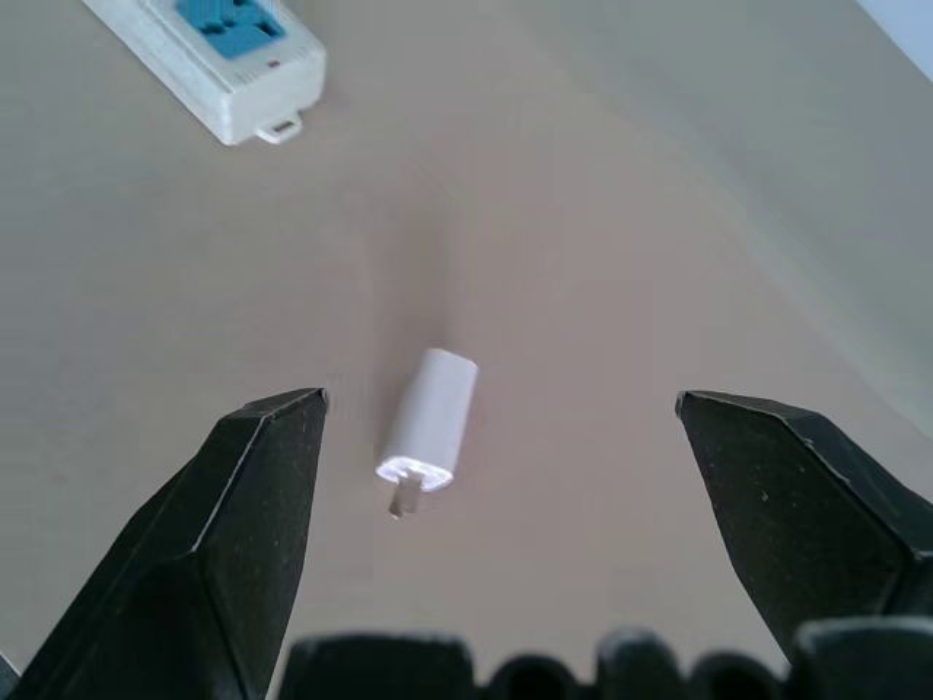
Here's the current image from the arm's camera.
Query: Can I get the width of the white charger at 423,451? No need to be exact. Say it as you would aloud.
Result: three centimetres
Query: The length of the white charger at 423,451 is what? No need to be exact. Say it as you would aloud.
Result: seven centimetres
